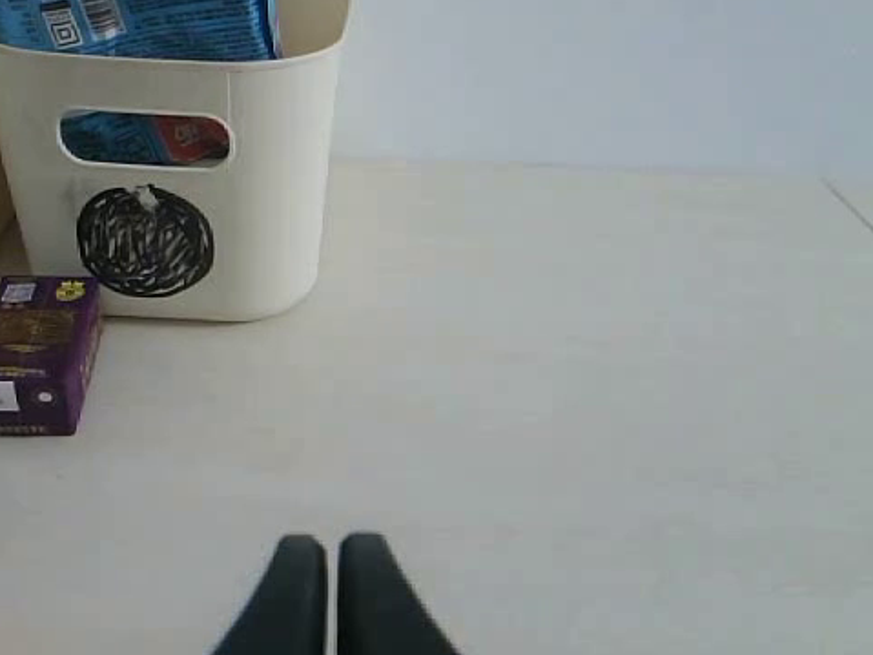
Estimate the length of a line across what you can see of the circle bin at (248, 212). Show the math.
True size ≈ 15.6 cm
Edges: (11, 186), (330, 125)
Size in pixels = √((330 − 11)² + (186 − 125)²) = 325 px
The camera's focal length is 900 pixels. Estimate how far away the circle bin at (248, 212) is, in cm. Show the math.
Depth = focal length × true size / size in pixels = 900 × 15.6 / 325 = 43.2 cm
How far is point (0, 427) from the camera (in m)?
0.395
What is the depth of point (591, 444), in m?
0.407
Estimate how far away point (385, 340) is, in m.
0.468
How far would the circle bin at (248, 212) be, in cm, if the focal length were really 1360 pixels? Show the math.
Depth = focal length × true size / size in pixels = 1360 × 15.6 / 325 = 65.3 cm
